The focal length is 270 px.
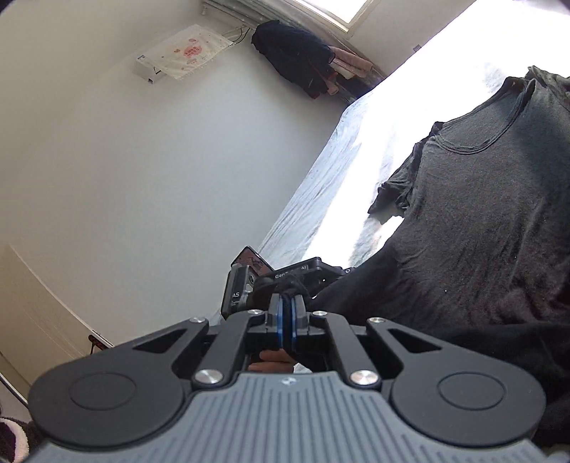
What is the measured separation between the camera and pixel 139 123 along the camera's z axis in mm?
1782

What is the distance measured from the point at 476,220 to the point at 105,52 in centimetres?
302.7

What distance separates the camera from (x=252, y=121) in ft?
7.119

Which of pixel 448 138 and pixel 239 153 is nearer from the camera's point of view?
pixel 448 138

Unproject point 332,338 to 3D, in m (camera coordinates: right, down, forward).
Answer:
(0.015, 0.033, 0.081)

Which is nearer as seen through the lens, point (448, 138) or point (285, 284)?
point (285, 284)

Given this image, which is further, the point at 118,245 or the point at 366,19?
the point at 366,19

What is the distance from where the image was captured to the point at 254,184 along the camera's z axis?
6.774ft

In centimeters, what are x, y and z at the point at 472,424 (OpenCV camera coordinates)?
(3.9, 4.0, 3.4)

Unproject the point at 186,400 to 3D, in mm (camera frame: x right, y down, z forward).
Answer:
(-23, 37, 49)

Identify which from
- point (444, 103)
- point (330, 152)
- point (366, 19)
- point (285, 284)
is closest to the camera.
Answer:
point (285, 284)

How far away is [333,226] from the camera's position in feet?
2.139

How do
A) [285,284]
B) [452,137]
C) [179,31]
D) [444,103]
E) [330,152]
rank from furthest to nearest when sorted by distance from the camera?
[179,31] → [330,152] → [444,103] → [452,137] → [285,284]

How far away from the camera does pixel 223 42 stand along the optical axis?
6.867 feet

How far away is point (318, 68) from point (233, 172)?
1315 mm

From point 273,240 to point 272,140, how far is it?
1335 millimetres

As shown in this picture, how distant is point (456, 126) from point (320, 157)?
4.052ft

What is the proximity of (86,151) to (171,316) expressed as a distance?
1449mm

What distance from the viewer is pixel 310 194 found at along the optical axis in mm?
1139

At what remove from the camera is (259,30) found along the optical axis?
2135 mm

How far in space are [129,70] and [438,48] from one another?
97.22 inches

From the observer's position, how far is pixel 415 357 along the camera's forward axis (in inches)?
2.44

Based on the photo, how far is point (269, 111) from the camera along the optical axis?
2258mm
